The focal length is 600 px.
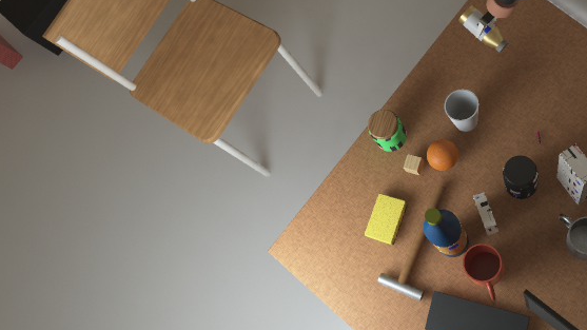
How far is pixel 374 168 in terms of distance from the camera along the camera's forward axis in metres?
1.519

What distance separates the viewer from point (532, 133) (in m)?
1.392

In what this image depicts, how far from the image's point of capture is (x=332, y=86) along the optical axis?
2.382 m

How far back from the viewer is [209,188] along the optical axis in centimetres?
246.1

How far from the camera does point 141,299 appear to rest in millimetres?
2430

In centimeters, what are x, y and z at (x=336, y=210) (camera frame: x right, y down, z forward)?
(11.2, 11.6, 152.6)

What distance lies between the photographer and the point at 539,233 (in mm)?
1323

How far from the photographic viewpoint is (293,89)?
2446 millimetres

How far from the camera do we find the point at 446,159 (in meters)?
1.390

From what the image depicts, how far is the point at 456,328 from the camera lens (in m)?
1.313
